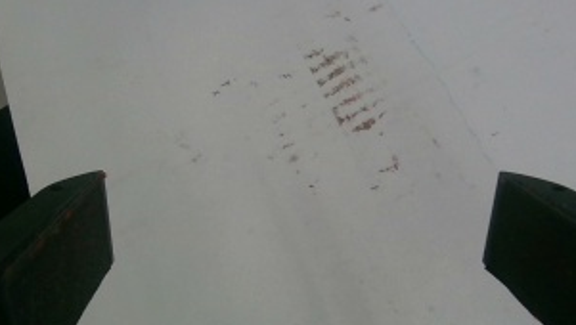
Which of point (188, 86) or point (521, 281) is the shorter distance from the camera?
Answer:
point (521, 281)
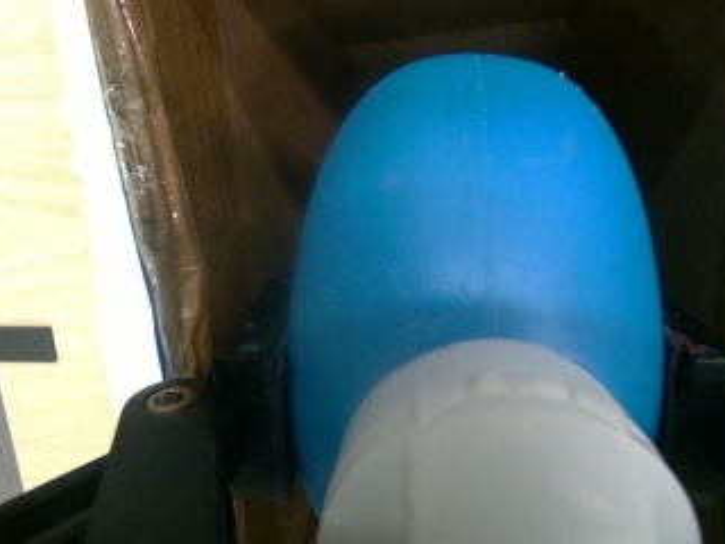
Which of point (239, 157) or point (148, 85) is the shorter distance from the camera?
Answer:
point (148, 85)
